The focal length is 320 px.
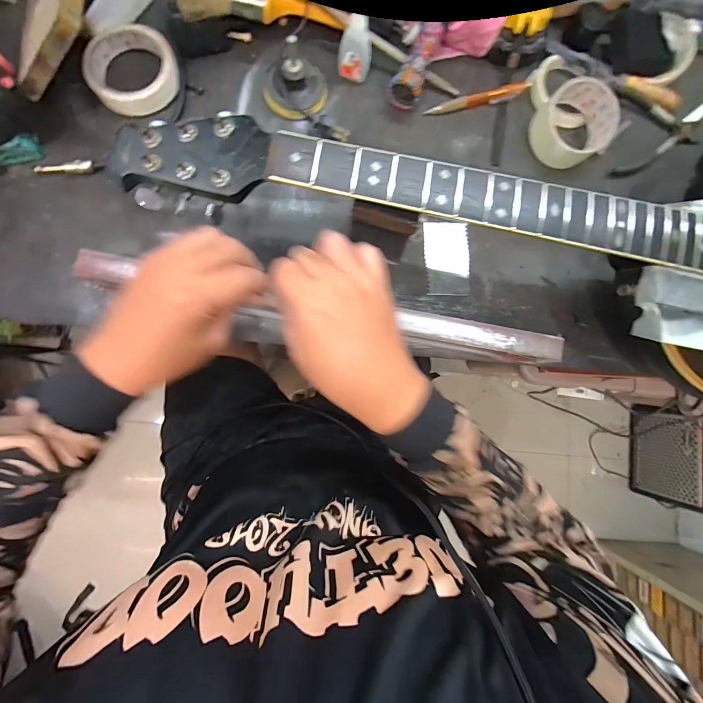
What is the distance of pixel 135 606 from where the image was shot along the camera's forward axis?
210mm

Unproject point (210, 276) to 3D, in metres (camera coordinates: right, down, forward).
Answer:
(-0.107, -0.057, 0.243)

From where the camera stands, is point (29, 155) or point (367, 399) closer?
point (367, 399)

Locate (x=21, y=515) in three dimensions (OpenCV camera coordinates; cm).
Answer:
(-25.2, 12.5, 24.5)

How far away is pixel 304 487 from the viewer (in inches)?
13.59

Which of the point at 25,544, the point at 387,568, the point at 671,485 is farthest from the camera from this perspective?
the point at 671,485

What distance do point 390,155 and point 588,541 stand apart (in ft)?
1.28

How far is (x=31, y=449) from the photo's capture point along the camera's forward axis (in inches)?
9.17

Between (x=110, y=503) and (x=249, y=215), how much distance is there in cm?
121.9

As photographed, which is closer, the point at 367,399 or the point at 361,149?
the point at 367,399

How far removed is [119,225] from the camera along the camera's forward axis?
1.162 ft

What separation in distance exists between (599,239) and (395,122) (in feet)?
0.91

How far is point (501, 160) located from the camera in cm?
40.2

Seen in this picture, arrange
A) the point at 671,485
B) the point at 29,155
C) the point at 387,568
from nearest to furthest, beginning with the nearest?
1. the point at 387,568
2. the point at 29,155
3. the point at 671,485

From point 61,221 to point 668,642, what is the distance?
1.59 m

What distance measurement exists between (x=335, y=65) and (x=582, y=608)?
579 mm

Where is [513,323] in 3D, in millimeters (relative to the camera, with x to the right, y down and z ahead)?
(192, -34, 382)

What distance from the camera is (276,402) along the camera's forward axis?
20.80 inches

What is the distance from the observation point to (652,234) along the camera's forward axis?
28.8 cm

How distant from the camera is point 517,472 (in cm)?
29.6

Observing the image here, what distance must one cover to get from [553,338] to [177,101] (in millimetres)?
494

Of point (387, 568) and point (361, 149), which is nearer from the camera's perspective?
point (387, 568)

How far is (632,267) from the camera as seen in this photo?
319 millimetres
